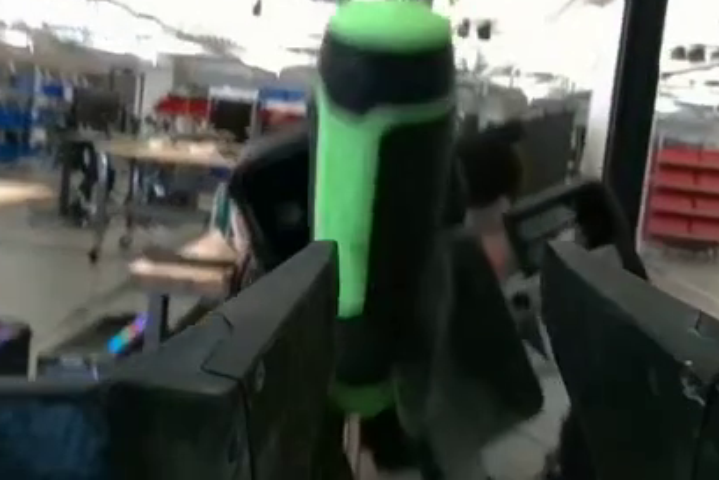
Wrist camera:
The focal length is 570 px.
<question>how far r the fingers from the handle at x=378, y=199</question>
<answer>Roughly 2.0 cm.</answer>
